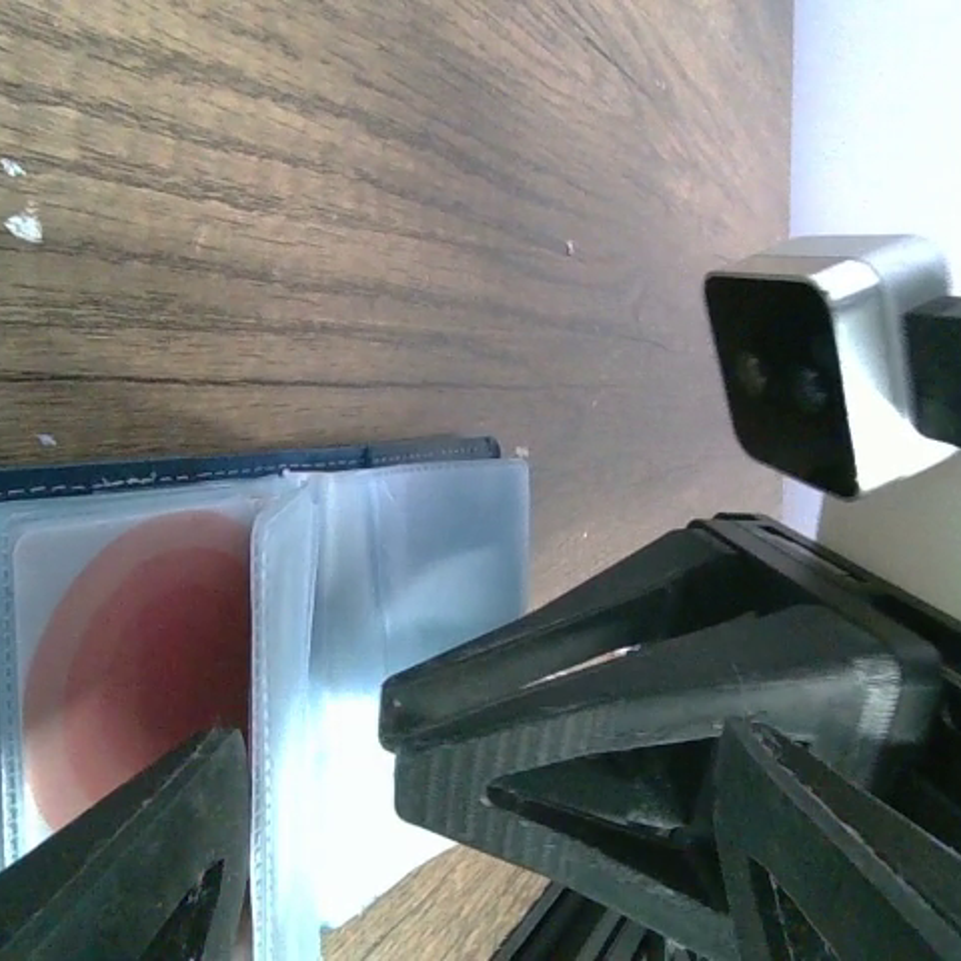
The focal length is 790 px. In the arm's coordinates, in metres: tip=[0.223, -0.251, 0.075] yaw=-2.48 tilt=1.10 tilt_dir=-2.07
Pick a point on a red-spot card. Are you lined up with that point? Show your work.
Red-spot card: at (133, 683)
Spot straight below the gripper: (259, 720)
Error right in the picture ≈ -0.008 m
Error up in the picture ≈ 0.005 m
Picture right, in the arm's axes = (cos(yaw), sin(yaw)) = (cos(-2.48), sin(-2.48)) = (-0.789, -0.614)
Picture up, in the arm's axes = (-sin(yaw), cos(yaw)) = (0.614, -0.789)
Move = error right × picture right + error up × picture up = -0.008 × (-0.789, -0.614) + 0.005 × (0.614, -0.789) = (0.009, 0.001) m
New position = tip + move = (0.223, -0.251) + (0.009, 0.001) = (0.232, -0.250) m
Length of the move = √(0.009² + 0.001²) = 0.009 m
Lined up (within 0.02 m)? 0.009 < 0.02, so yes
